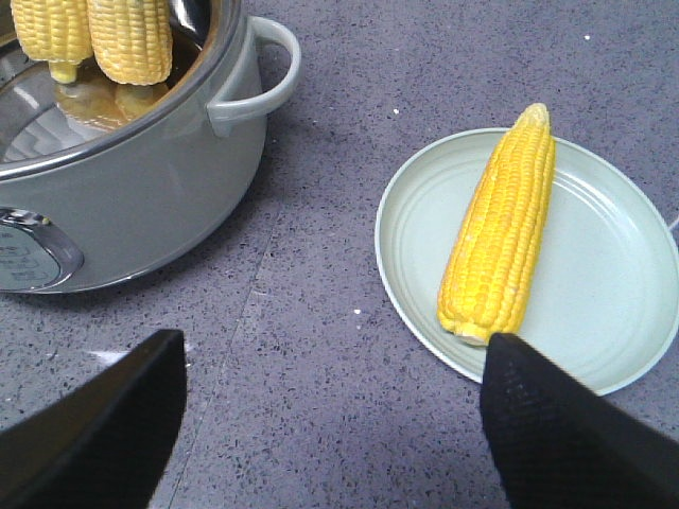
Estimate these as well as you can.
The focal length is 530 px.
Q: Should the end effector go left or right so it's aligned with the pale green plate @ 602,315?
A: Right, no doubt.
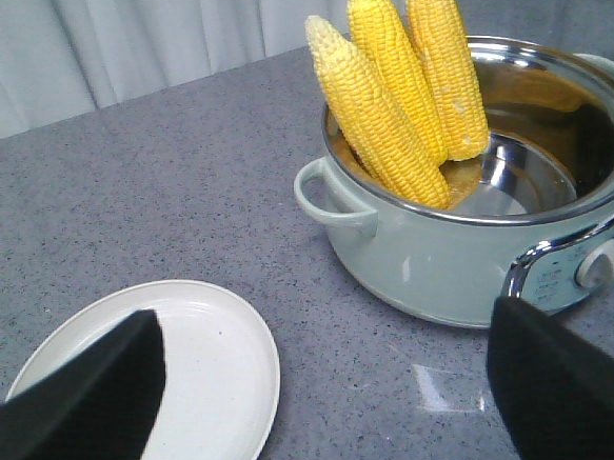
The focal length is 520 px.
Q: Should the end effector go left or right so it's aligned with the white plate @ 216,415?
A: Left, no doubt.
